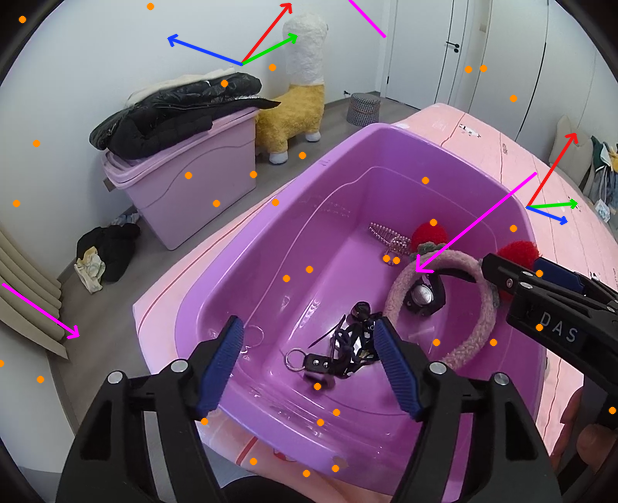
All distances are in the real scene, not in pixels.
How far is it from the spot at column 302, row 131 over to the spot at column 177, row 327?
~152.9 cm

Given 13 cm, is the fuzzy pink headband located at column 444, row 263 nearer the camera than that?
Nope

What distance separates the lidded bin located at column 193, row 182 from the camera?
Depth: 84.1 cm.

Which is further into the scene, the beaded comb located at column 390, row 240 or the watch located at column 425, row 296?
That would be the beaded comb.

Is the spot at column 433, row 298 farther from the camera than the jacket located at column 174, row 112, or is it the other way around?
The jacket located at column 174, row 112 is the farther one.

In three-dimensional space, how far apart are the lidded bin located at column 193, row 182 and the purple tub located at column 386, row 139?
About 81.3 cm, straight-line.

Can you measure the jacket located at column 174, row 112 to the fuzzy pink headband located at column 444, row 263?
Approximately 95.7 cm.

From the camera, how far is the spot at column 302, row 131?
Looks like 137.2 cm.

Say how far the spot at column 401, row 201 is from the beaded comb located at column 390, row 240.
About 7.0 cm.

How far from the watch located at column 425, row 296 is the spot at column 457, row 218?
Estimated: 13.0 cm.

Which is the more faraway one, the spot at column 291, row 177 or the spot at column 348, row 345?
The spot at column 291, row 177 is further away.

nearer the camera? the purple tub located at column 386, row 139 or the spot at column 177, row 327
Should be the spot at column 177, row 327.

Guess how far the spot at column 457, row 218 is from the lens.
I'd say 30.7 cm.

